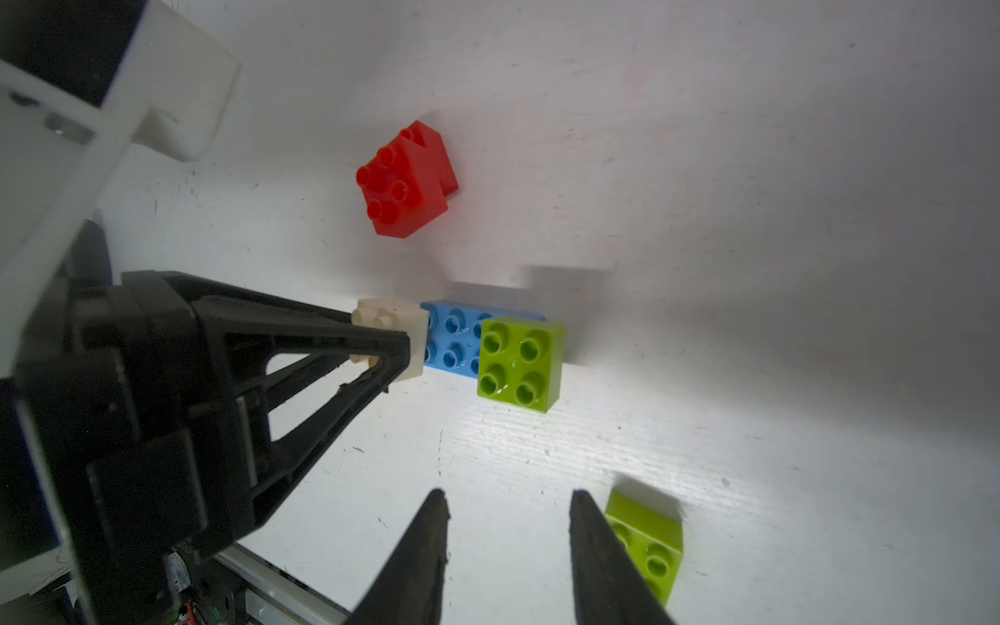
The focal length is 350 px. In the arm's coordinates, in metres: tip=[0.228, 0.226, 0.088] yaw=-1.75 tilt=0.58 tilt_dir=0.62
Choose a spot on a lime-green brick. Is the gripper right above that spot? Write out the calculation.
Lime-green brick: at (522, 344)
Where the gripper would land: (574, 411)
Error right in the image: about -0.012 m
Error up in the image: about 0.035 m
Image right, in the arm's axes = (cos(yaw), sin(yaw)) = (cos(-1.75), sin(-1.75)) = (-0.178, -0.984)
Image up, in the arm's axes = (-sin(yaw), cos(yaw)) = (0.984, -0.178)
Move = error right * image right + error up * image up = -0.012 * (-0.178, -0.984) + 0.035 * (0.984, -0.178) = (0.037, 0.006) m
Target = tip + move = (0.228, 0.226) + (0.037, 0.006) = (0.265, 0.232) m
Distance to move = sqrt(0.037^2 + 0.006^2) = 0.037 m
Lined up (within 0.02 m)? 0.037 >= 0.02, so no
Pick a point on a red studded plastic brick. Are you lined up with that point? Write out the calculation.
Red studded plastic brick: at (408, 180)
Where the gripper would land: (574, 411)
Error right in the image: about -0.068 m
Error up in the image: about 0.100 m
Image right, in the arm's axes = (cos(yaw), sin(yaw)) = (cos(-1.75), sin(-1.75)) = (-0.178, -0.984)
Image up, in the arm's axes = (-sin(yaw), cos(yaw)) = (0.984, -0.178)
Move = error right * image right + error up * image up = -0.068 * (-0.178, -0.984) + 0.100 * (0.984, -0.178) = (0.111, 0.049) m
Target = tip + move = (0.228, 0.226) + (0.111, 0.049) = (0.339, 0.275) m
Distance to move = sqrt(0.111^2 + 0.049^2) = 0.121 m
Lined up (within 0.02 m)? 0.121 >= 0.02, so no
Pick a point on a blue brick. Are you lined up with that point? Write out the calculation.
Blue brick: at (456, 320)
Where the gripper would land: (574, 411)
Error right in the image: about -0.053 m
Error up in the image: about 0.041 m
Image right, in the arm's axes = (cos(yaw), sin(yaw)) = (cos(-1.75), sin(-1.75)) = (-0.178, -0.984)
Image up, in the arm's axes = (-sin(yaw), cos(yaw)) = (0.984, -0.178)
Move = error right * image right + error up * image up = -0.053 * (-0.178, -0.984) + 0.041 * (0.984, -0.178) = (0.050, 0.045) m
Target = tip + move = (0.228, 0.226) + (0.050, 0.045) = (0.278, 0.271) m
Distance to move = sqrt(0.050^2 + 0.045^2) = 0.067 m
Lined up (within 0.02 m)? 0.067 >= 0.02, so no
